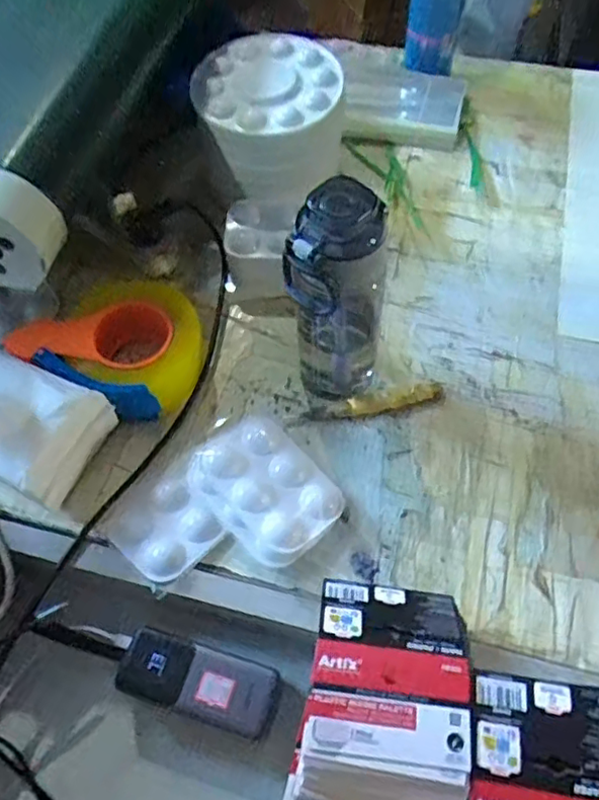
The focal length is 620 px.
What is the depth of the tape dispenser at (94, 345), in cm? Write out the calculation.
Edges: (3, 346), (204, 346)
Real span ≈ 19.8 cm
Span in the image = 204 − 3 = 201 px
Distance from the camera = focal length × real span ÷ span in the image = 620 × 19.8 ÷ 201 = 61.1 cm
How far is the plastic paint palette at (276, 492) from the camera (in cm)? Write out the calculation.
Edges: (211, 437), (314, 546)
Real span ≈ 13.3 cm
Span in the image = √((314 − 211)² + (546 − 437)²) = 150 px
Distance from the camera = focal length × real span ÷ span in the image = 620 × 13.3 ÷ 150 = 55.0 cm
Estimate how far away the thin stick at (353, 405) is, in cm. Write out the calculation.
Edges: (283, 422), (443, 390)
Real span ≈ 15.7 cm
Span in the image = √((443 − 283)² + (422 − 390)²) = 163 px
Distance from the camera = focal length × real span ÷ span in the image = 620 × 15.7 ÷ 163 = 59.7 cm
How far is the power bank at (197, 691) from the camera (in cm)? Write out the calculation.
Edges: (124, 653), (276, 709)
Real span ≈ 13.1 cm
Span in the image = √((276 − 124)² + (709 − 653)²) = 162 px
Distance from the camera = focal length × real span ÷ span in the image = 620 × 13.1 ÷ 162 = 50.1 cm
